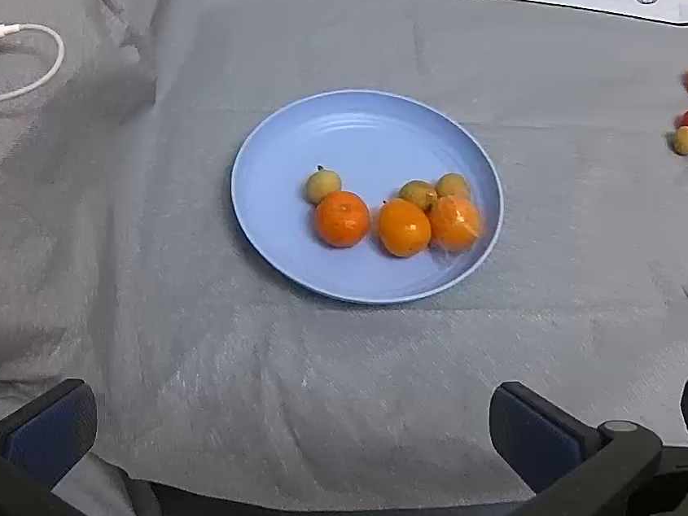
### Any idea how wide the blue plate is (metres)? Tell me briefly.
It measures about 0.195 m.

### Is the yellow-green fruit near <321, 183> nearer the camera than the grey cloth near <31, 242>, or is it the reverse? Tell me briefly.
The grey cloth is closer.

